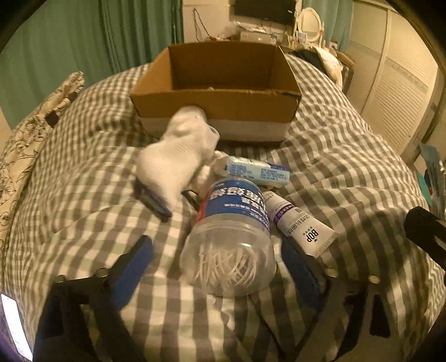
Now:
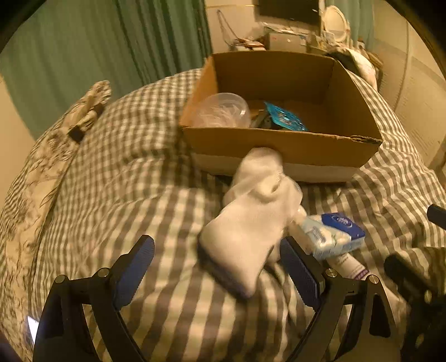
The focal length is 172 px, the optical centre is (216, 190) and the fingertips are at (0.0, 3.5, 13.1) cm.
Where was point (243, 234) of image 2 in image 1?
[163, 159]
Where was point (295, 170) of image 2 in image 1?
[224, 127]
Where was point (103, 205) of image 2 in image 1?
[70, 170]
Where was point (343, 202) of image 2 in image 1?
[274, 158]
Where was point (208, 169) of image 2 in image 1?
[152, 132]
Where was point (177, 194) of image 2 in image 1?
[126, 149]
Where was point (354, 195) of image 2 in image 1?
[285, 151]
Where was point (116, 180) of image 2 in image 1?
[82, 149]
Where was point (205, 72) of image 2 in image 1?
[160, 59]
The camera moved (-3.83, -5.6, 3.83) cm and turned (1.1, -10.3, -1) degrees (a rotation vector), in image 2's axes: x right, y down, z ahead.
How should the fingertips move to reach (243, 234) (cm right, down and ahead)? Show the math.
In image 1: (163, 159)
Lens distortion: small
Without the rotation = (163, 159) rotated by (-1.1, 10.3, 1) degrees = (196, 163)
Disparity in y = 163 - 234 = -71 px
Pixels from centre = 163 - 190 = -27 px
Depth = (focal length · move down - pixels from centre · move ahead) / disparity = (172 · (-5.6) - (-27) · 3.83) / (-71) = (-963.2 - (-103.41)) / (-71) = -859.79 / (-71) = 12.1 cm
Right of the camera = (x - centre x) · depth / focal length = (243 - 216) · 12.1 / 172 = 1.9 cm
Down from the camera = (y - centre y) · depth / focal length = (234 - 190) · 12.1 / 172 = 3.1 cm
From the fingertips = (right, down, depth) - fingertips = (1.9, 3.1, 12.1) - (0.0, 3.5, 13.1) = (1.9, -0.4, -1.0) cm
Is that point where the fingertips would close? yes
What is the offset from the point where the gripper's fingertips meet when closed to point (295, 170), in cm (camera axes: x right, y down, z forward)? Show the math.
In image 1: (224, 127)
Lens distortion: small
Without the rotation = (224, 127) rotated by (-1.1, 10.3, 1) degrees = (257, 130)
Disparity in y = 130 - 170 = -40 px
Pixels from centre = 130 - 190 = -60 px
Depth = (focal length · move down - pixels from centre · move ahead) / disparity = (172 · (-5.6) - (-60) · 3.83) / (-40) = (-963.2 - (-229.8)) / (-40) = -733.4 / (-40) = 18.3 cm
Right of the camera ≈ 9.2 cm
Down from the camera ≈ -2.4 cm
From the fingertips = (right, down, depth) - fingertips = (9.2, -2.4, 18.3) - (0.0, 3.5, 13.1) = (9.2, -5.9, 5.2) cm
Is that point where the fingertips would close? no
